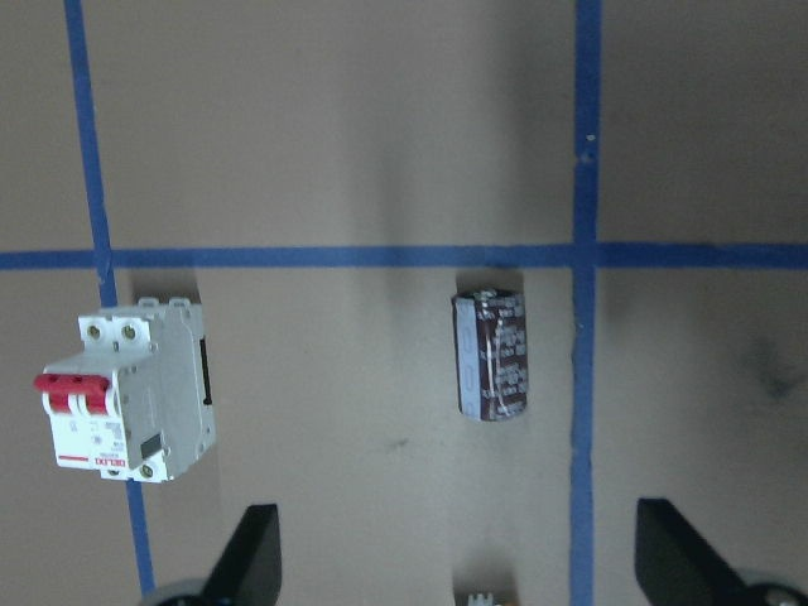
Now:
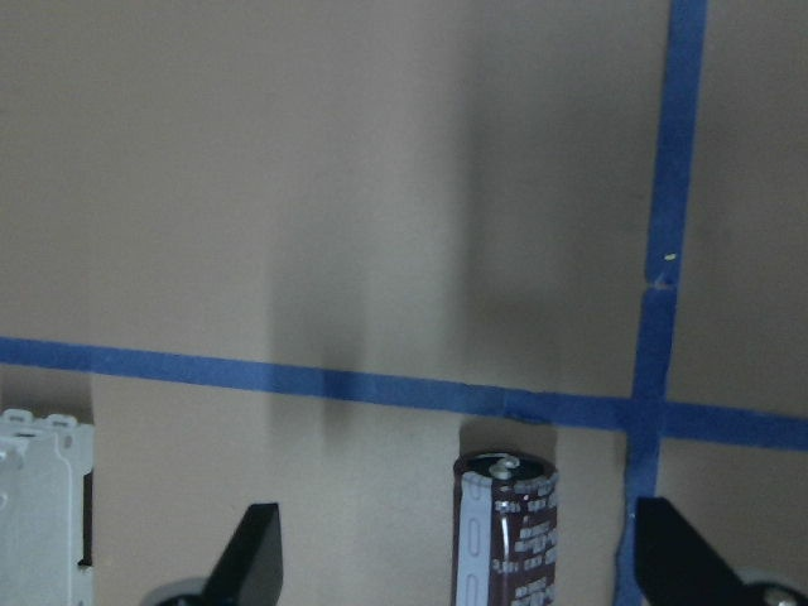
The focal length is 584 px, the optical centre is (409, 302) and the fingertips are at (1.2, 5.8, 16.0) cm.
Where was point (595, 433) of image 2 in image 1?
[549, 271]
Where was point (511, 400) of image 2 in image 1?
[490, 254]
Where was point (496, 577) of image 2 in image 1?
[483, 363]
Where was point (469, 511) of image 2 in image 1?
[462, 323]
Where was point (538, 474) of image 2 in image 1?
[506, 295]
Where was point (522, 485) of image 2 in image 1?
[494, 300]
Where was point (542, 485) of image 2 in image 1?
[508, 300]
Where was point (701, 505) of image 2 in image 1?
[627, 313]
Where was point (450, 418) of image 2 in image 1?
[448, 271]
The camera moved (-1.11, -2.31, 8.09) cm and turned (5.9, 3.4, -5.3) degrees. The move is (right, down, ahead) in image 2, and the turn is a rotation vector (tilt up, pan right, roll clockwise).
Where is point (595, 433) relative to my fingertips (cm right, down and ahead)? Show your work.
In image 1: (549, 271)
Lens distortion: small
With the camera's turn undone = (549, 271) rotated by (-5.9, -3.4, 5.3) degrees = (512, 342)
Shift in y = 342 − 433 = -91 px
Pixels from centre = 342 − 302 = 40 px
Depth = (focal length × move down − pixels from centre × move ahead) / shift = (584 × (-2.31) − 40 × 8.09) / (-91) = (-1349.04 − 323.6) / (-91) = -1672.64 / (-91) = 18.4 cm
Right of the camera = (x − centre x) × depth / focal length = (595 − 409) × 18.4 / 584 = 5.9 cm
Down from the camera = (y − centre y) × depth / focal length = (433 − 302) × 18.4 / 584 = 4.1 cm
From the fingertips = (right, down, depth) − fingertips = (5.9, 4.1, 18.4) − (1.2, 5.8, 16.0) = (4.7, -1.7, 2.4) cm
Is that point where the fingertips would close? no
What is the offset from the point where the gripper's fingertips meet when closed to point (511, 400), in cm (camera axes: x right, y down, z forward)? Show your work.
In image 1: (490, 254)
Lens distortion: small
With the camera's turn undone = (490, 254) rotated by (-5.9, -3.4, 5.3) degrees = (456, 320)
Shift in y = 320 − 400 = -80 px
Pixels from centre = 320 − 302 = 18 px
Depth = (focal length × move down − pixels from centre × move ahead) / shift = (584 × (-2.31) − 18 × 8.09) / (-80) = (-1349.04 − 145.62) / (-80) = -1494.66 / (-80) = 18.7 cm
Right of the camera = (x − centre x) × depth / focal length = (511 − 409) × 18.7 / 584 = 3.3 cm
Down from the camera = (y − centre y) × depth / focal length = (400 − 302) × 18.7 / 584 = 3.1 cm
From the fingertips = (right, down, depth) − fingertips = (3.3, 3.1, 18.7) − (1.2, 5.8, 16.0) = (2.1, -2.7, 2.7) cm
Is that point where the fingertips would close? no
